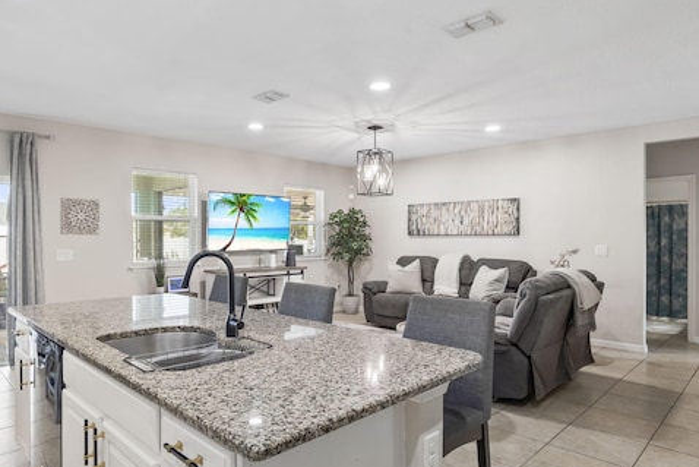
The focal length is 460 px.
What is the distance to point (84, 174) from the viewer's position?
4875mm

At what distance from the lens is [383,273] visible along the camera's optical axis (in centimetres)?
783

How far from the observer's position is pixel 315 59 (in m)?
3.17

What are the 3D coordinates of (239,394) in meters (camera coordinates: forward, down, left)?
(1.18, 0.42, 0.29)

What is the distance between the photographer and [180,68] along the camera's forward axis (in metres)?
3.29

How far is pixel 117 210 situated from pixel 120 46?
8.98 feet

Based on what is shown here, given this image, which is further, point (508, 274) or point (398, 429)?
point (508, 274)

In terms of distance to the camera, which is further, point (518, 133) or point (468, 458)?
point (518, 133)

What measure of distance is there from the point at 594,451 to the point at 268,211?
4843mm

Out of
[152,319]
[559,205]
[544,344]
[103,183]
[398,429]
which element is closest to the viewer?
[398,429]

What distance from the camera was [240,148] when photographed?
6280 millimetres

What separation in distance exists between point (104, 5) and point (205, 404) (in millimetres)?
2251

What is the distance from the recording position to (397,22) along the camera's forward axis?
8.74ft

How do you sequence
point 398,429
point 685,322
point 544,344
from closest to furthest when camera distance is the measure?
1. point 398,429
2. point 544,344
3. point 685,322

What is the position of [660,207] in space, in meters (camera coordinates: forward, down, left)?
(7.44, -0.39, -4.69)

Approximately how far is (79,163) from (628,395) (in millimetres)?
5639

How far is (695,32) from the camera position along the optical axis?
297 cm

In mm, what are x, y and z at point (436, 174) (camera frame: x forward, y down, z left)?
(7081, -872, -1280)

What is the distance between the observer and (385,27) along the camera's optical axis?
8.90 ft

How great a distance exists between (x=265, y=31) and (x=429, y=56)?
3.64 ft

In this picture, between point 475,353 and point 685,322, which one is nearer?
point 475,353

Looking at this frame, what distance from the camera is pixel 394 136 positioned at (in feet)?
18.5

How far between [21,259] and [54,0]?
9.77ft
